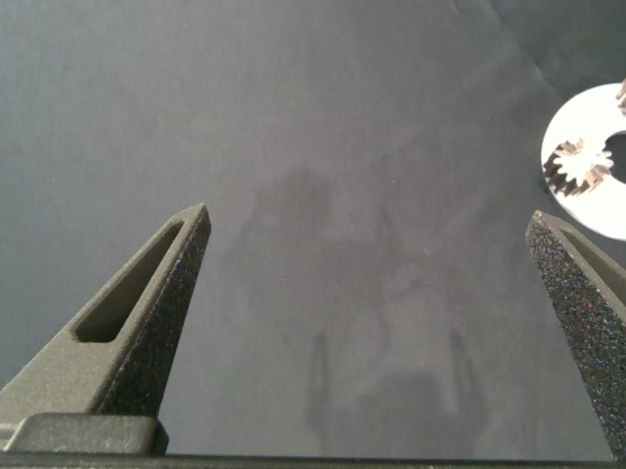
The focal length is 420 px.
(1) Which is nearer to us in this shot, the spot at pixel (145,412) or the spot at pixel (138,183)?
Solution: The spot at pixel (145,412) sits closer.
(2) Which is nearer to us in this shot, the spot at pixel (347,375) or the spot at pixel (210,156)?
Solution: The spot at pixel (347,375) sits closer.
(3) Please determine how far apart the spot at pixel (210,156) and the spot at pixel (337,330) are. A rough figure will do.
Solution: Estimated: 8 in.
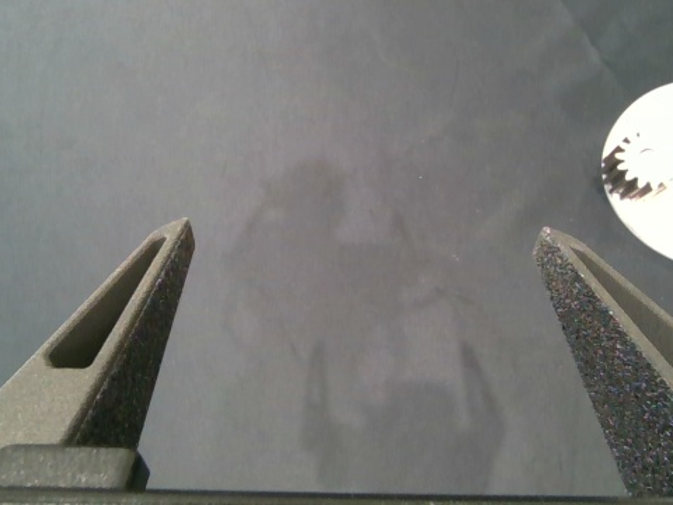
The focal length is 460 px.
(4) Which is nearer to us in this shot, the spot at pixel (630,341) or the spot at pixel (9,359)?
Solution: The spot at pixel (630,341) sits closer.
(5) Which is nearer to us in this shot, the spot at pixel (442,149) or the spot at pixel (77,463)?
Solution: The spot at pixel (77,463) sits closer.
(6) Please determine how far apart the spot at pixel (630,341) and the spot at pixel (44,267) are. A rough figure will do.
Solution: Estimated: 16 in.
